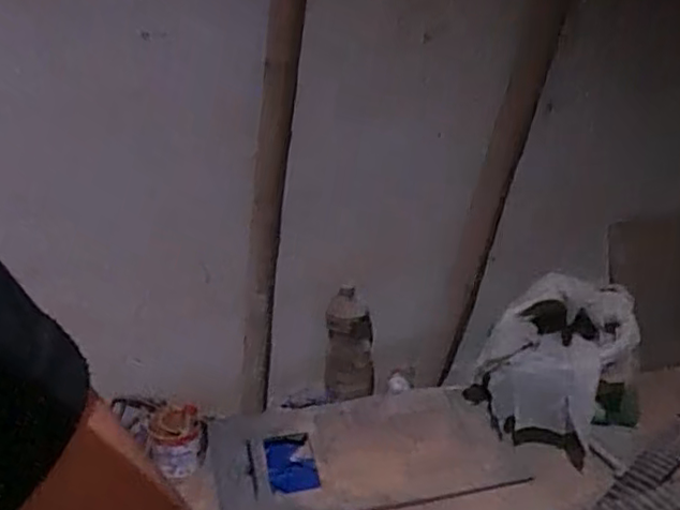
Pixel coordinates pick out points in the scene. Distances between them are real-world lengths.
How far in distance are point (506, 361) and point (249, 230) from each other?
0.593 metres

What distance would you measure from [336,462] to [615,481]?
537 millimetres

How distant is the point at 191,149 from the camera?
1421mm

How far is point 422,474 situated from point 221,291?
22.49 inches

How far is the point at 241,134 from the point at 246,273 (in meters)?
0.319

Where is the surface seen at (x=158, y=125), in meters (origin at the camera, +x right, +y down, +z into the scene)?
(-0.374, -0.266, 1.408)

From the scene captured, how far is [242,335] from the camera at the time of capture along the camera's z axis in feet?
5.022

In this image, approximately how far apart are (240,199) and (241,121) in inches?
7.29

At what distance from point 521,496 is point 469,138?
0.710 meters

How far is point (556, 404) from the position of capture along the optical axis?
132.1 centimetres

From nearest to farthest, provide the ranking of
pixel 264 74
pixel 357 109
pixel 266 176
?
pixel 357 109 → pixel 264 74 → pixel 266 176

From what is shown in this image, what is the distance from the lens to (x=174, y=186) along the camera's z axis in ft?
4.813

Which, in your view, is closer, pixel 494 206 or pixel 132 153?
pixel 494 206

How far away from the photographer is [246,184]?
1389 millimetres

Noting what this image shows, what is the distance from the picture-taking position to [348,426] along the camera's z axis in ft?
4.715

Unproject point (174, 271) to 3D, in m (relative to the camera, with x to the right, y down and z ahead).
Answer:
(-0.367, 0.037, 1.513)

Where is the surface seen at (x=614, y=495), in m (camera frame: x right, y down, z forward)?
(0.504, 0.442, 1.257)

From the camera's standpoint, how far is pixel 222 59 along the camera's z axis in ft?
4.007

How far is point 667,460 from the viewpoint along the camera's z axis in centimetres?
131.1

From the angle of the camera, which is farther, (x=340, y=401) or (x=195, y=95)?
(x=340, y=401)

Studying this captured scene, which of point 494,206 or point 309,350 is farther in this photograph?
point 309,350

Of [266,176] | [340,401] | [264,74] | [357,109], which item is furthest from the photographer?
[340,401]

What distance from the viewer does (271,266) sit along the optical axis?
147.1 centimetres
